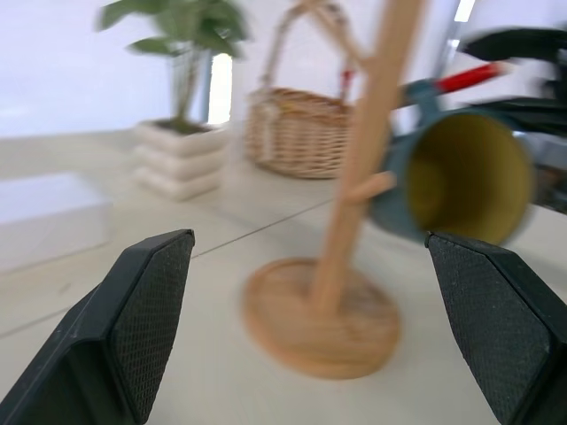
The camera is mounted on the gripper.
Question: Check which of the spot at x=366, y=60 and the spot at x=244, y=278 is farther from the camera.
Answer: spot at x=244, y=278

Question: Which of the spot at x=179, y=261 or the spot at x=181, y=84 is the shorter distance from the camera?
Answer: spot at x=179, y=261

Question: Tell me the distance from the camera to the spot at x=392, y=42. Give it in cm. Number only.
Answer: 18.3

